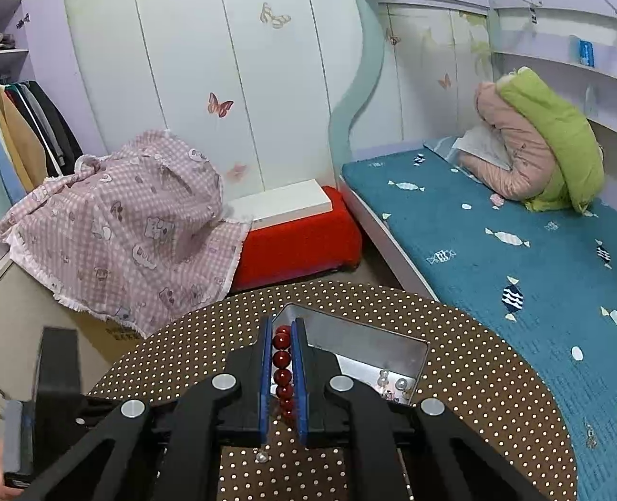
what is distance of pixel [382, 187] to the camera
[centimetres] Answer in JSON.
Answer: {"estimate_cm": 123.5}
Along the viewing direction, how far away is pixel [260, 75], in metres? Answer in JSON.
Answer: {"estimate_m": 1.190}
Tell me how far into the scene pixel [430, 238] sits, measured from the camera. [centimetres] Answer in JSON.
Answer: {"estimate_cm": 90.7}
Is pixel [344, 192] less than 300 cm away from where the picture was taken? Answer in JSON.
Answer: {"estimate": true}
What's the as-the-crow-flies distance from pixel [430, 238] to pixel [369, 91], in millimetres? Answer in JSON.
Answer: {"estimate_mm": 854}
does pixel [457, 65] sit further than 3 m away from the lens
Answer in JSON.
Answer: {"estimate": false}
